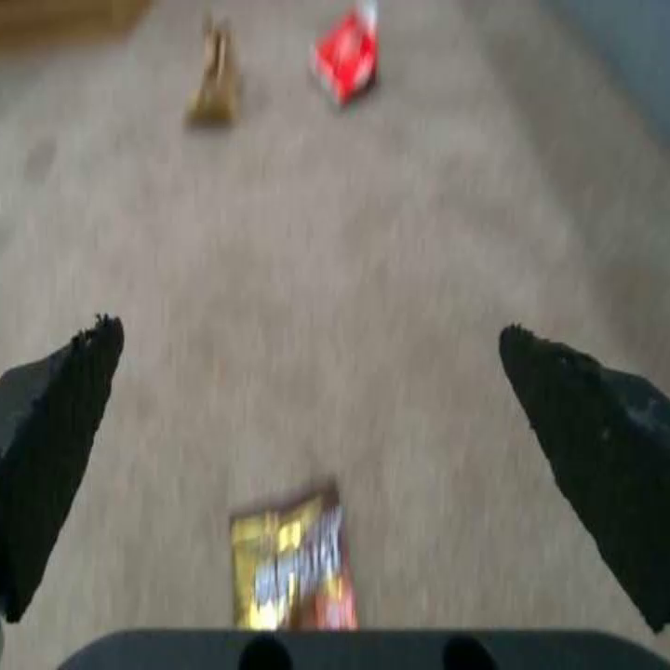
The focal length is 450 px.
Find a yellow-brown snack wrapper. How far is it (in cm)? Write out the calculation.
Location: (290, 552)
Opposite edges: (233, 561), (347, 556)
Apparent size = √((347 - 233)² + (561 - 556)²) = 114 px
Real size ≈ 7.3 cm
Depth = focal length × real size / apparent size = 450 × 7.3 / 114 = 28.8 cm
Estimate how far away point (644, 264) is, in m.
0.389
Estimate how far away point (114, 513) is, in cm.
32.5
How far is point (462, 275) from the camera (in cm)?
41.2
